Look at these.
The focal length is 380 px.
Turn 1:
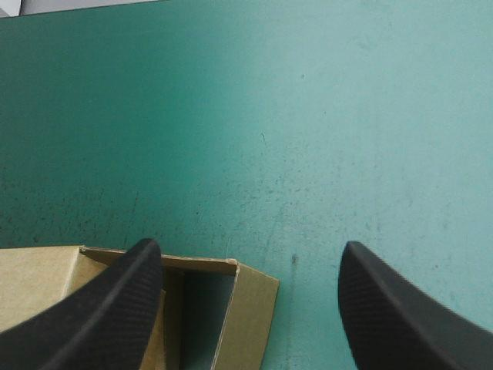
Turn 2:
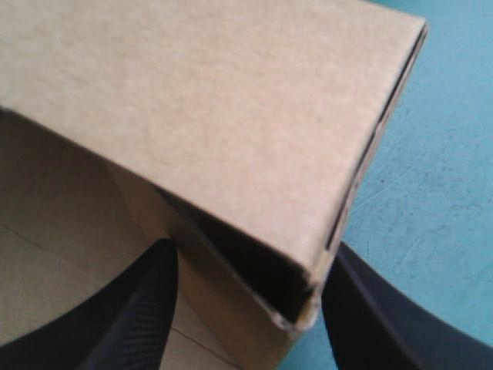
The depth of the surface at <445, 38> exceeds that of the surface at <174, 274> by 9.4 inches.
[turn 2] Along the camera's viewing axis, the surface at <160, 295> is 4.0 inches out.
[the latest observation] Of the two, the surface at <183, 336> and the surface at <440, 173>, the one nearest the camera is the surface at <183, 336>.
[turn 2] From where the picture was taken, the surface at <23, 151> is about 12.2 inches away.
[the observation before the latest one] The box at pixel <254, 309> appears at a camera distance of 12.7 inches.
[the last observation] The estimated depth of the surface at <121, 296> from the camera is 3.3 inches.
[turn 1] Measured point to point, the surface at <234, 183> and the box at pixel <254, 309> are 5.9 inches apart.
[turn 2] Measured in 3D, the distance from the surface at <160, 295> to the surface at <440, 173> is 10.1 inches.
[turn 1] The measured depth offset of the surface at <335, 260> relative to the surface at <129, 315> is 11.3 inches.
